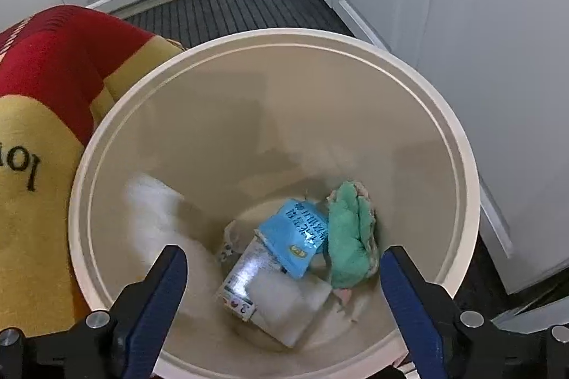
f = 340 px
**Question:** What is the length of the green cloth at its widest or tallest, whichever is longer?
**Answer:** 11.8cm

**Question:** Which is at less depth: the cream round bin or the blue packet?
**Answer:** the cream round bin

**Question:** I want to know how far the blurred white tissue is from the camera.
**Answer:** 33.2cm

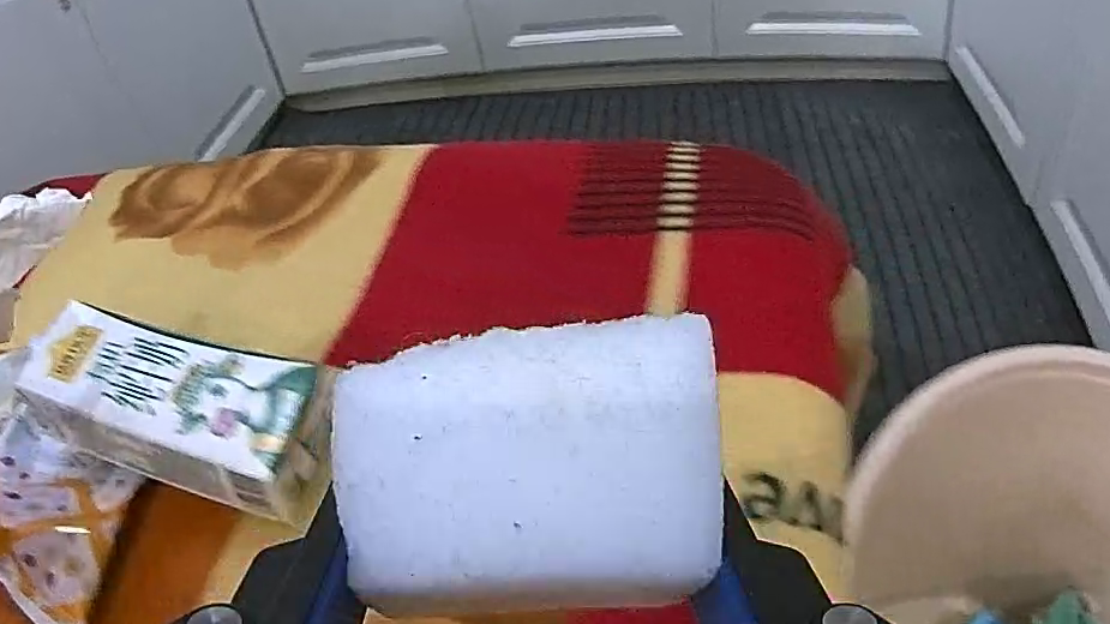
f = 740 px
**Question:** Which is at less depth: the patterned wrapper or the white foam block?
**Answer:** the white foam block

**Question:** I want to know how far the green-and-white carton is from the camera.
**Answer:** 23.0cm

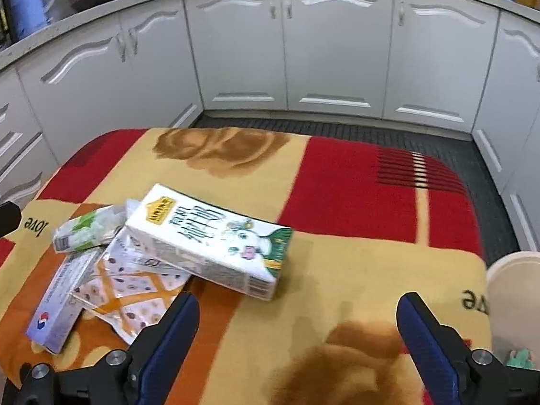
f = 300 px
**Question:** Which is at less depth: the patterned snack wrapper or the dark floor mat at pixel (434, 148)?
**Answer:** the patterned snack wrapper

**Question:** I want to know how far the green-and-white packet is from the camera.
**Answer:** 22.3cm

